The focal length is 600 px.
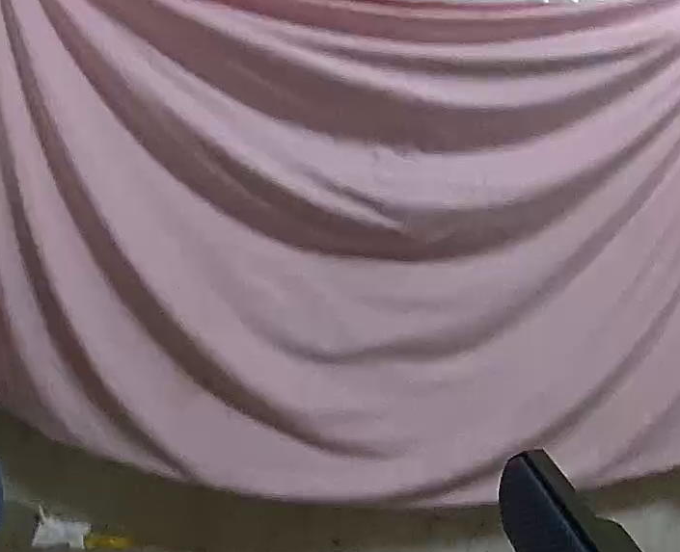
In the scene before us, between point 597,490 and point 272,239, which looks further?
point 597,490

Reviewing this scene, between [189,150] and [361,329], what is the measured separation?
1.471 ft

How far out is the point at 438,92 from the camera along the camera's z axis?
1.050m

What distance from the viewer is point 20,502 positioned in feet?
3.766

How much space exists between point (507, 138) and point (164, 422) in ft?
2.706

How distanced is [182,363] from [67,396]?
0.235 meters

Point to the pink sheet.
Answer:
[387, 235]

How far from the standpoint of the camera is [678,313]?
1072 mm

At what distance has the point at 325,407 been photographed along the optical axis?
1.043 m

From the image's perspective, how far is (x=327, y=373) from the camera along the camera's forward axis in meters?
1.054

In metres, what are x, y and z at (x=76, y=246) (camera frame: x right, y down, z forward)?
(-0.473, -0.056, 0.997)

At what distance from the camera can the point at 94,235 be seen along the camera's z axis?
999mm

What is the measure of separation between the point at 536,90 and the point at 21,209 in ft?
3.269

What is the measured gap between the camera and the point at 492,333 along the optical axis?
1.084m

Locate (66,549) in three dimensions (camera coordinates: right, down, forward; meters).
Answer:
(-0.548, 0.572, 1.036)

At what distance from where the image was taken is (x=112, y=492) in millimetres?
1147

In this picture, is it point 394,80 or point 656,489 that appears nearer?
point 394,80

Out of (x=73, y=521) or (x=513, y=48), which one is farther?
(x=73, y=521)
